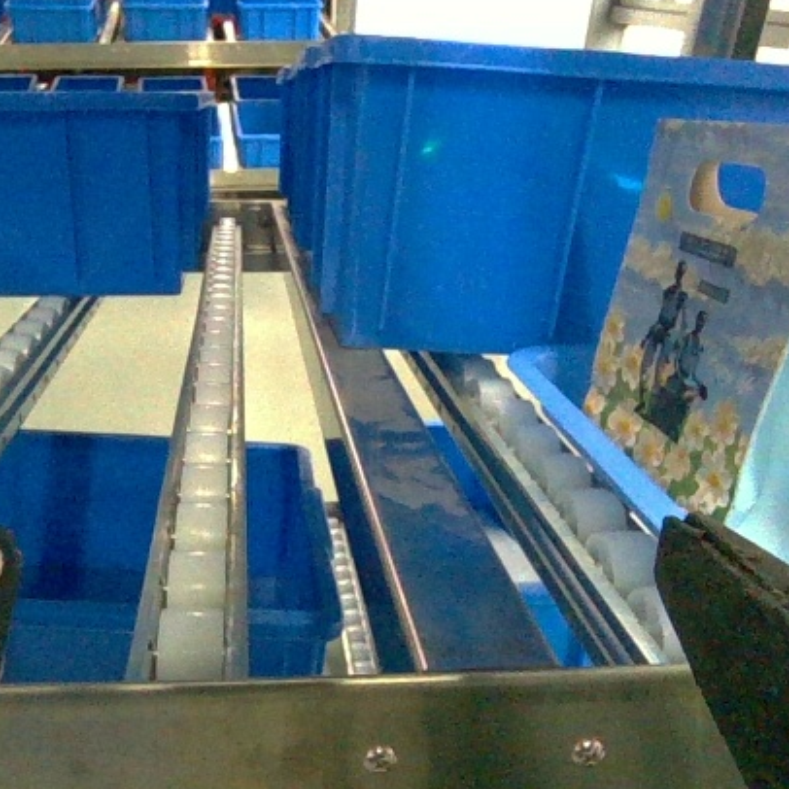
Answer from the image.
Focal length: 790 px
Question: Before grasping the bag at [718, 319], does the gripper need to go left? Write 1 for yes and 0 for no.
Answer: 0

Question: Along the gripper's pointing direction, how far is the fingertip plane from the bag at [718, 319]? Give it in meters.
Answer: 0.184 m

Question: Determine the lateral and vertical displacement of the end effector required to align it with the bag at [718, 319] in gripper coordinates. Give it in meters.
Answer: right by 0.155 m, then down by 0.060 m

